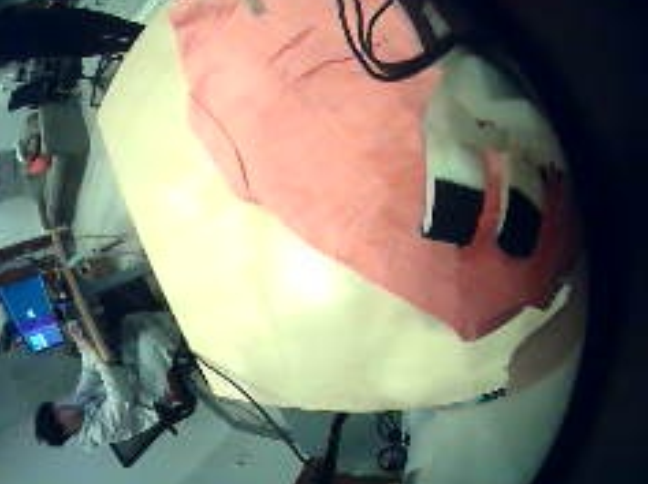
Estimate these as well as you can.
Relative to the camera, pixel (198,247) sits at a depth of 10 inches.
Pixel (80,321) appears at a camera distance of 18 inches.
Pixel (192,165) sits 9 inches from the camera.
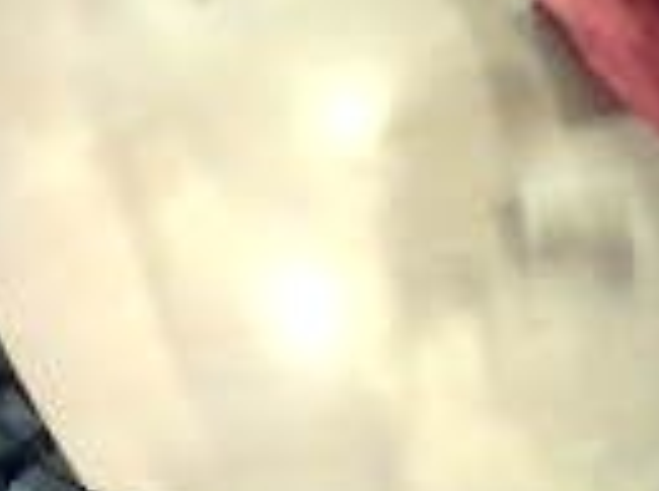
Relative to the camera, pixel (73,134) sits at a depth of 8 inches.
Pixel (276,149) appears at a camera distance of 8 inches.
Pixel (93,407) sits 10 inches from the camera.
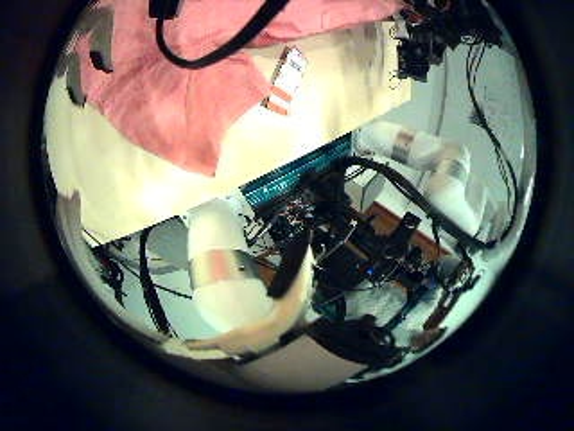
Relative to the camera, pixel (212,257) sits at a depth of 5 inches.
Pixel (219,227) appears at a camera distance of 7 inches.
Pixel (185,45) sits 4 inches from the camera.
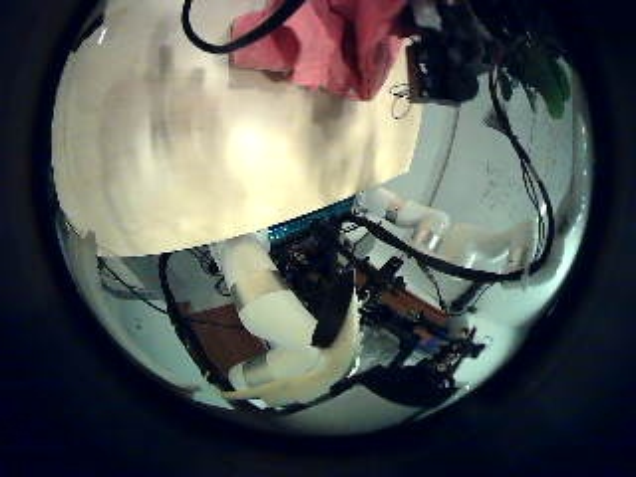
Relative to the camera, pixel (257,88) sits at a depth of 7 inches.
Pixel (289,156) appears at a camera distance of 10 inches.
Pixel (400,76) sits 16 inches from the camera.
